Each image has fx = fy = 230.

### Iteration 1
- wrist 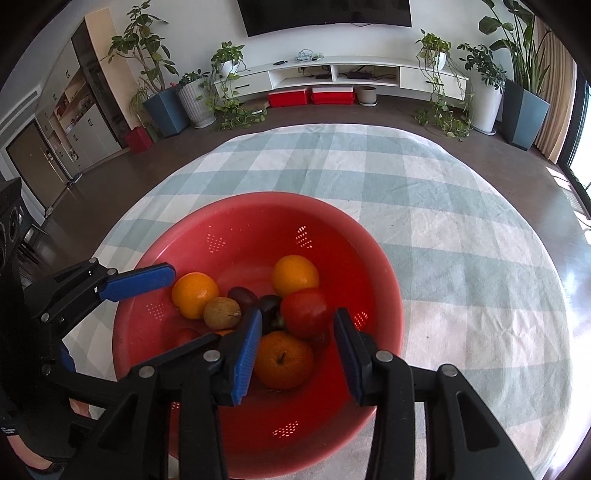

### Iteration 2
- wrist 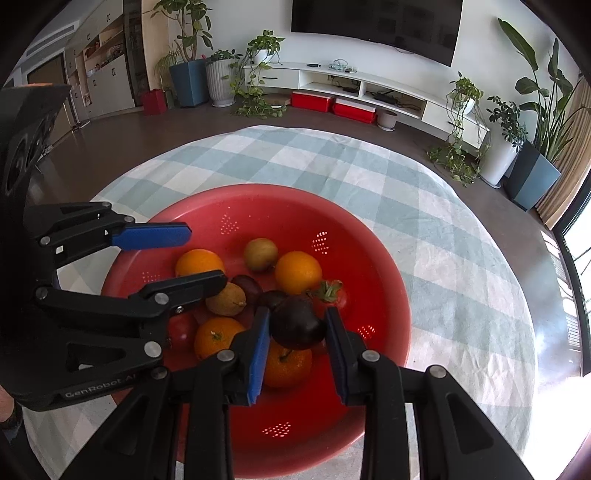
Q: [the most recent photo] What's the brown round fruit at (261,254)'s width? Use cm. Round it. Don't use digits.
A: Three centimetres.
